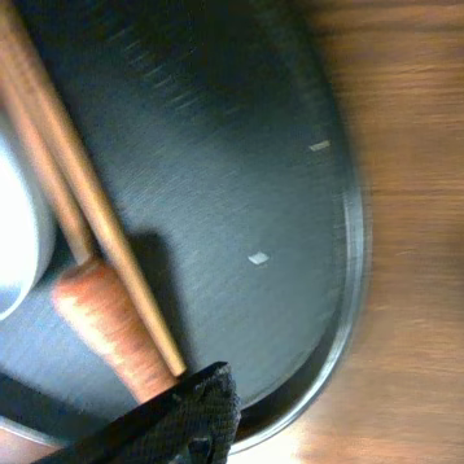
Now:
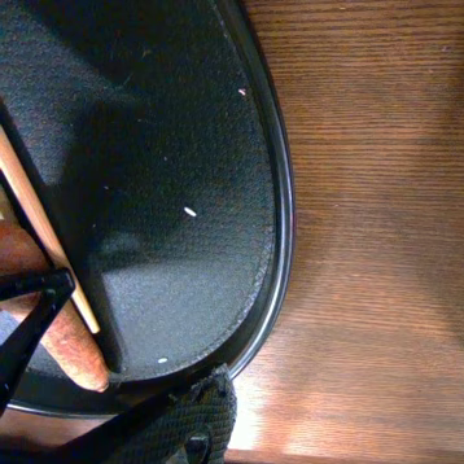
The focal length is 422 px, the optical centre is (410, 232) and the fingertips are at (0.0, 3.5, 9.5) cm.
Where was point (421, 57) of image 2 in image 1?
out of view
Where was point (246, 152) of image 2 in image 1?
[316, 203]
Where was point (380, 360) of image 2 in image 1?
[436, 407]
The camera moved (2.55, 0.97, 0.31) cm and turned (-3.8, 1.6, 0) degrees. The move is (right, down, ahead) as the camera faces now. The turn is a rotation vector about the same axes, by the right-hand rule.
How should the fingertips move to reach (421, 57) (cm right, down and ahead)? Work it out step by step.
Same point in image 1: out of view, so can't triangulate
Depth by eye ≈ 17.0 cm
Right of the camera = (x − centre x) × depth / focal length = (421 − 410) × 17.0 / 422 = 0.4 cm
Down from the camera = (y − centre y) × depth / focal length = (57 − 232) × 17.0 / 422 = -7.0 cm
From the fingertips = (right, down, depth) − fingertips = (0.4, -7.0, 17.0) − (0.0, 3.5, 9.5) = (0.4, -10.5, 7.5) cm
Between the fingers? no
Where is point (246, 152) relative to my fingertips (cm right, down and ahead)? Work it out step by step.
Same point in image 1: (316, 203)
Lens distortion: small
With the camera's turn undone = (316, 203) rotated by (3.8, -1.6, 0) degrees = (303, 174)
Parallax in x = 303 − 246 = 57 px
Pixels from centre = 303 − 410 = -107 px
Depth = (focal length × move right − pixels from centre × move ahead) / parallax = (422 × 2.55 − (-107) × 0.31) / 57 = (1076.1 − (-33.17)) / 57 = 1109.27 / 57 = 19.5 cm
Right of the camera = (x − centre x) × depth / focal length = (246 − 410) × 19.5 / 422 = -7.6 cm
Down from the camera = (y − centre y) × depth / focal length = (152 − 232) × 19.5 / 422 = -3.7 cm
From the fingertips = (right, down, depth) − fingertips = (-7.6, -3.7, 19.5) − (0.0, 3.5, 9.5) = (-7.6, -7.2, 10.0) cm
Between the fingers? no
